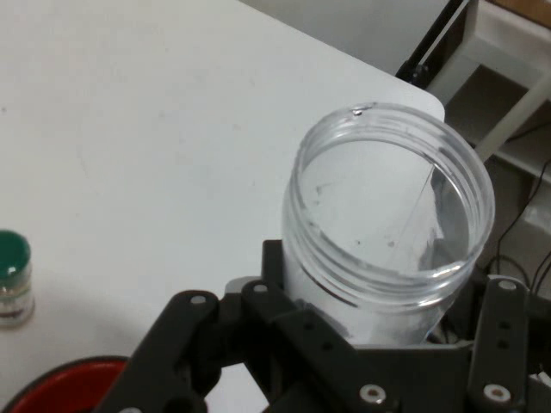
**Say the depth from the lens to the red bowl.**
approx. 379mm

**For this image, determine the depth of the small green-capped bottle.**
approx. 388mm

